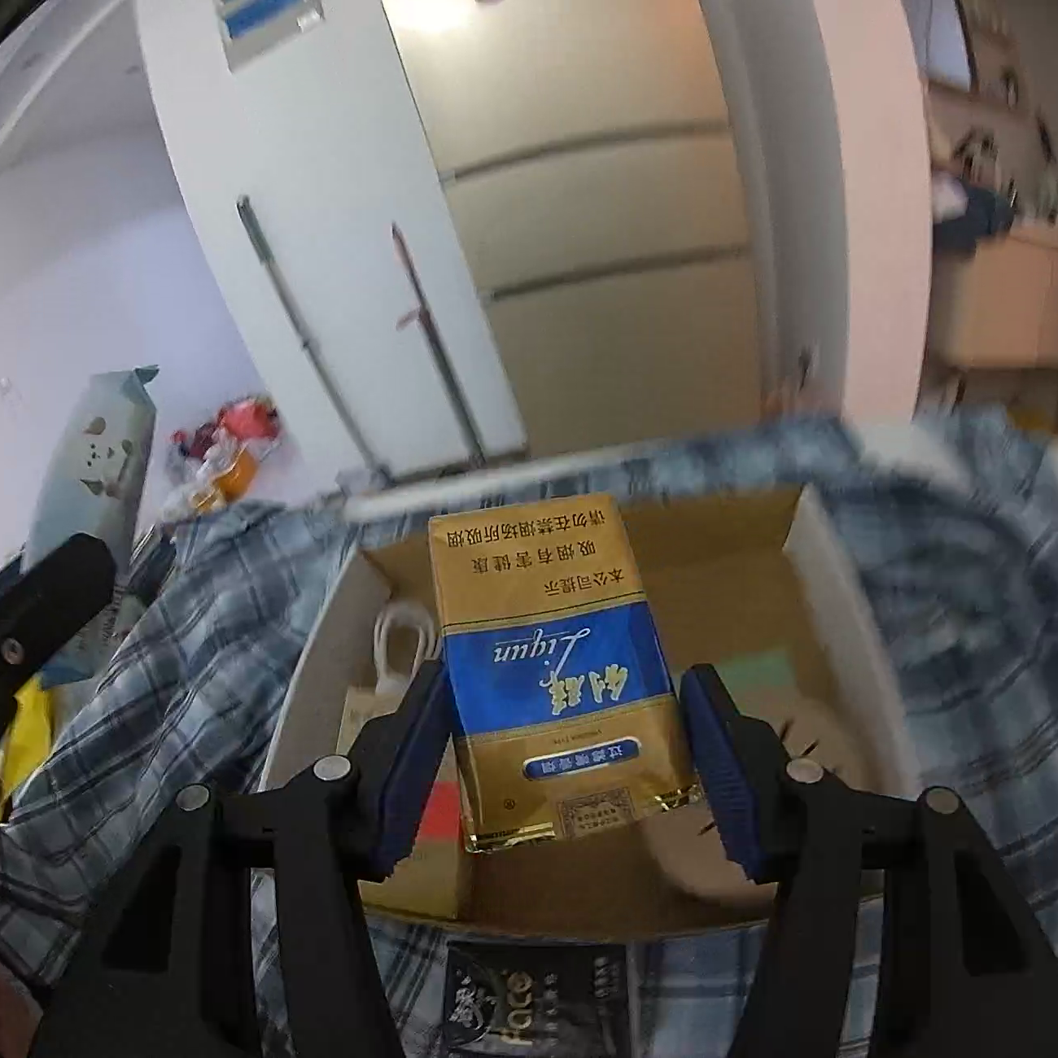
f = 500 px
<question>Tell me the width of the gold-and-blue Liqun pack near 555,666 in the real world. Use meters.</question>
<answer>About 0.050 meters, judging by the image.</answer>
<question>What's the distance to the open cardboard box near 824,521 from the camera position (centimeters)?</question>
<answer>Its depth is about 20.3 centimeters.</answer>
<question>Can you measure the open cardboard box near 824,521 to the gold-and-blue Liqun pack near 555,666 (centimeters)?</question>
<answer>About 15.5 centimeters.</answer>
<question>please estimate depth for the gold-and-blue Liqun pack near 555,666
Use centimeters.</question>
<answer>About 11.3 centimeters from the camera.</answer>
